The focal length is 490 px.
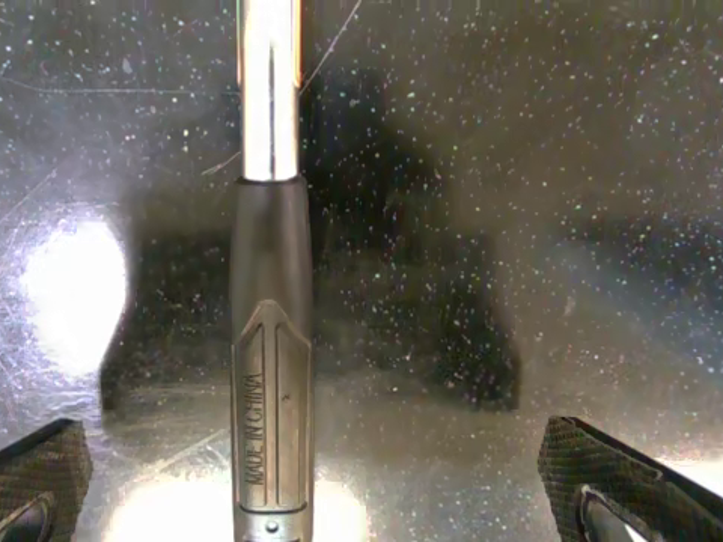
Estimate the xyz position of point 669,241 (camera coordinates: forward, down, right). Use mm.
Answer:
(107, -6, 63)

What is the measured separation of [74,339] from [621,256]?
0.115 meters

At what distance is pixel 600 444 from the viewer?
0.087m

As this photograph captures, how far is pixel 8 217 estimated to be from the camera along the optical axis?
9.1cm

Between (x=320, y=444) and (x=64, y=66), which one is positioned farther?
(x=320, y=444)

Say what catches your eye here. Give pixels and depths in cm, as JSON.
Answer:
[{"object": "grey handle", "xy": [273, 375], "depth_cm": 9.5}]

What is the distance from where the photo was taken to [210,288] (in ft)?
0.325

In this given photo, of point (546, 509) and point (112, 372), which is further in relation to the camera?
point (546, 509)

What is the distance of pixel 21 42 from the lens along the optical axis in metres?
0.084

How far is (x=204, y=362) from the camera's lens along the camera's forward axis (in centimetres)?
10.3

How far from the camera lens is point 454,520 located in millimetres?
119

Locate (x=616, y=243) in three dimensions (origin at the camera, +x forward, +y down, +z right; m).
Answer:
(0.106, -0.006, 0.052)

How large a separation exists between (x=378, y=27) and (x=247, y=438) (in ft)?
0.273

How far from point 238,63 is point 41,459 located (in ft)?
0.251

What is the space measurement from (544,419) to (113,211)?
103 mm

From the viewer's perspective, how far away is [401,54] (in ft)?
0.303

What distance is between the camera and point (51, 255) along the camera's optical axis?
0.094 meters
